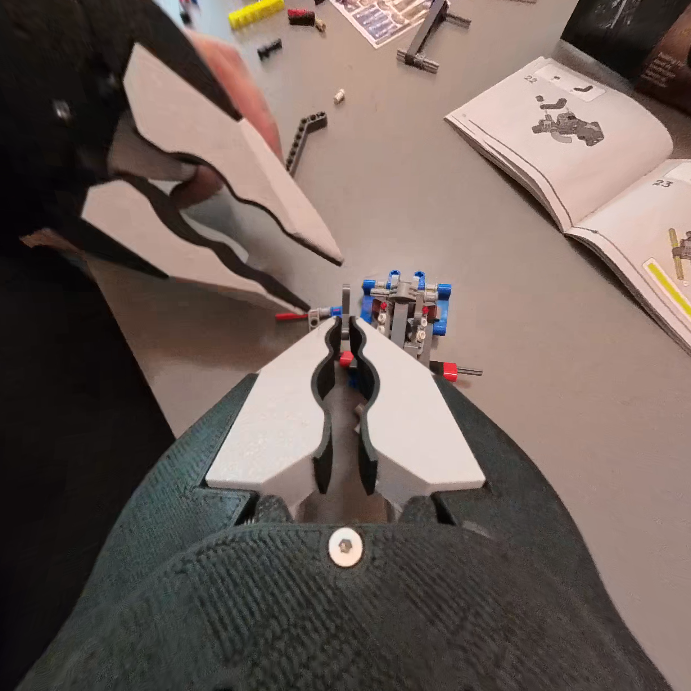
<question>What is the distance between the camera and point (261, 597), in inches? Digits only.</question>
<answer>1.7</answer>
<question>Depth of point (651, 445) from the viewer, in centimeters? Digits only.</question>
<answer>17.8</answer>
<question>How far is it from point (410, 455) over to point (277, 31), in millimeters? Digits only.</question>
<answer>391</answer>
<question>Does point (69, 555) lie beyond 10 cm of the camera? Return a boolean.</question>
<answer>true</answer>
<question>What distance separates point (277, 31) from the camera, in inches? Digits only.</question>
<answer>10.8</answer>
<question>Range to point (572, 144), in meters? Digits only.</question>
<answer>0.213</answer>
